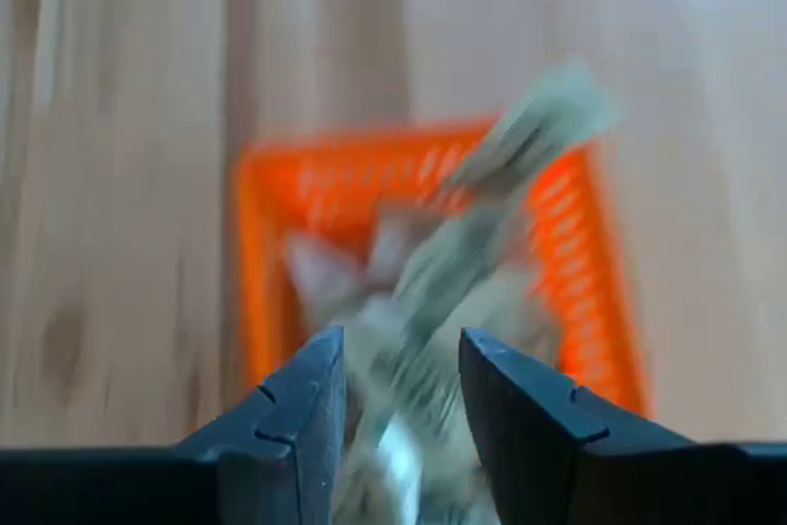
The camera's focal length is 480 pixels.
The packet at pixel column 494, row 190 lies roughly 7.2 centimetres from the fingertips.
